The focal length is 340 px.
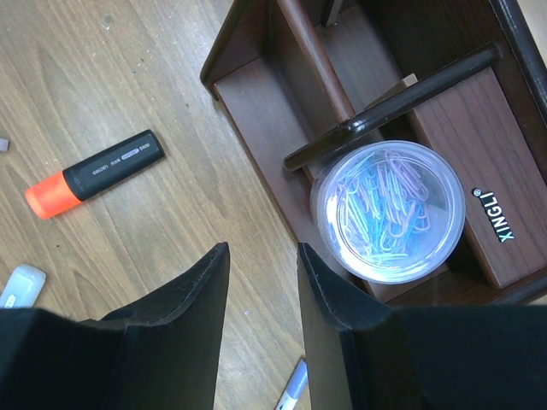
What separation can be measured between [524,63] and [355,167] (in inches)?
3.03

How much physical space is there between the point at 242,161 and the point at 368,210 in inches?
5.60

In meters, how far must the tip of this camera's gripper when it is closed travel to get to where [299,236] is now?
0.086

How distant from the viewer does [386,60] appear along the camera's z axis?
0.715 feet

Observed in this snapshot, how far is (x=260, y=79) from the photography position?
0.222 meters

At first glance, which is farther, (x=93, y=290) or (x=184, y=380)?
(x=93, y=290)

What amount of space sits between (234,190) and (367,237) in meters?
0.145

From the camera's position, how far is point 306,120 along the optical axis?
22.3cm

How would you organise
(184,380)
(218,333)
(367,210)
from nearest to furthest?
(184,380) < (218,333) < (367,210)

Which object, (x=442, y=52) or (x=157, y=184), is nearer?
(x=442, y=52)

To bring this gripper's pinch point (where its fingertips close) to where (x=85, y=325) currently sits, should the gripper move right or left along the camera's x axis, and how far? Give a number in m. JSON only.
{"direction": "left", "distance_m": 0.018}

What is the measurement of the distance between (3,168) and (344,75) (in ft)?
0.884

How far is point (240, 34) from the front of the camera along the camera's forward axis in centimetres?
17.3

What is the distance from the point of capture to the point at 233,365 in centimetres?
28.2

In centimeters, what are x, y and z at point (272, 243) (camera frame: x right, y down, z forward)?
(-0.3, 3.0, 27.6)

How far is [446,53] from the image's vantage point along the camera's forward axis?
0.166 meters

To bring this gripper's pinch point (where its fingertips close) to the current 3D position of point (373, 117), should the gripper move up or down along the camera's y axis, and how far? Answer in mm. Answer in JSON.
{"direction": "up", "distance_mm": 57}

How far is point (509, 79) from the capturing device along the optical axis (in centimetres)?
13.9

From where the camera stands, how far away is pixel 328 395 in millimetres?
72

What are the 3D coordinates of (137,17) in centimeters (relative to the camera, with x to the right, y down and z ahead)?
(-10.8, -14.8, 25.9)

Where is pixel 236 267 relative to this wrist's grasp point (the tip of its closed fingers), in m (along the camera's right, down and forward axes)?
(-0.026, 0.031, 0.127)

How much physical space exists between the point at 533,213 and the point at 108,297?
11.46 inches

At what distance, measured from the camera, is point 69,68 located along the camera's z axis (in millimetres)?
260

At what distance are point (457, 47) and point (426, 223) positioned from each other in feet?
0.283

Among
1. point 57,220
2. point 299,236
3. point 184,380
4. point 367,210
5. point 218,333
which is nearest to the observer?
point 184,380

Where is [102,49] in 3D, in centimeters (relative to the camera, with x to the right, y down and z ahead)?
(-13.6, -12.3, 26.0)
